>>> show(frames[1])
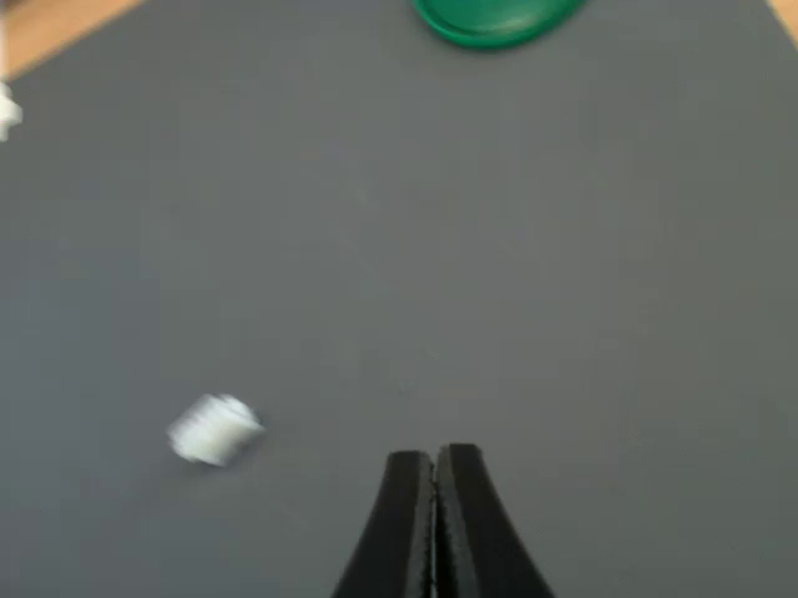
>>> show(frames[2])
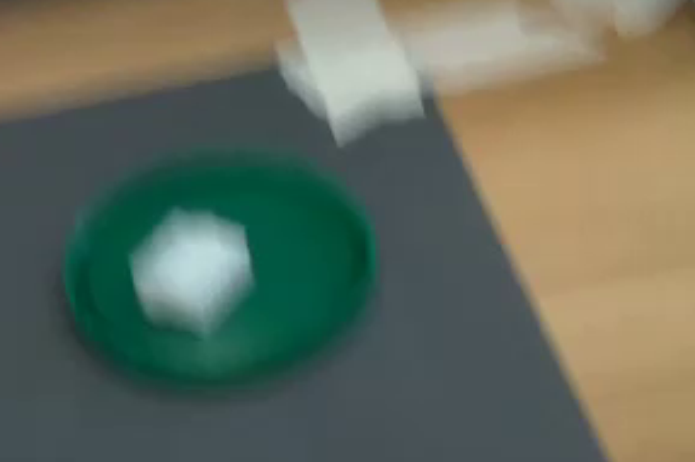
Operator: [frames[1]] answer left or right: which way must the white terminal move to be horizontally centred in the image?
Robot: right
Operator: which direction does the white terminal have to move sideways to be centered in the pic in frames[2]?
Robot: right
